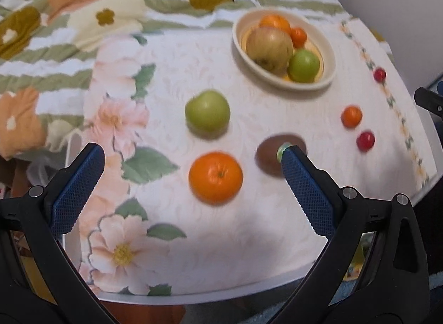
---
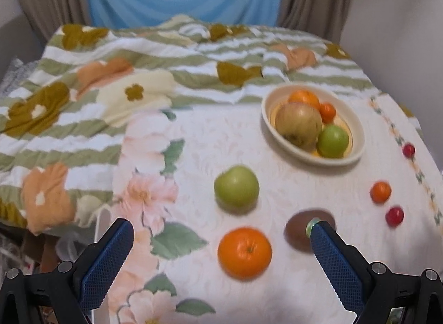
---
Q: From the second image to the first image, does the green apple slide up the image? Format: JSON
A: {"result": "yes"}
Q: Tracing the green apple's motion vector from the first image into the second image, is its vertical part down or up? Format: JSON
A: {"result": "down"}
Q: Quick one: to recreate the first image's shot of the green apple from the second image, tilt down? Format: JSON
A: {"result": "yes"}
